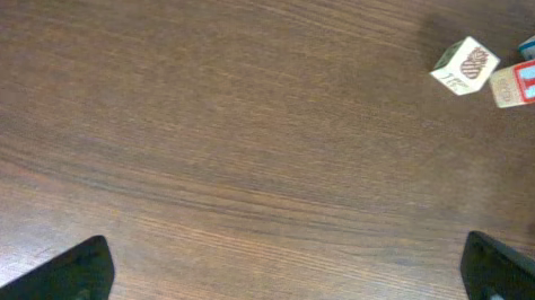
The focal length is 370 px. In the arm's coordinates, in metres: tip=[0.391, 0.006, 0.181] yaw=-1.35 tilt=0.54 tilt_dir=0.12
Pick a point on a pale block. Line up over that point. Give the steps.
Pale block: at (467, 62)
Going straight down, the gripper lands at: (273, 188)
Gap right in the image ≈ 0.142 m
Gap up in the image ≈ 0.095 m
Image right, in the arm's axes = (cos(yaw), sin(yaw)) = (cos(-1.35), sin(-1.35)) = (0.219, -0.976)
Image up, in the arm's axes = (-sin(yaw), cos(yaw)) = (0.976, 0.219)
Move = gap right × image right + gap up × image up = 0.142 × (0.219, -0.976) + 0.095 × (0.976, 0.219) = (0.124, -0.118) m
Target = tip + move = (0.391, 0.006) + (0.124, -0.118) = (0.515, -0.112) m
Length of the move = √(0.124² + (-0.118)²) = 0.171 m
Already lined up (within 0.02 m)? 0.171 ≥ 0.02, so no
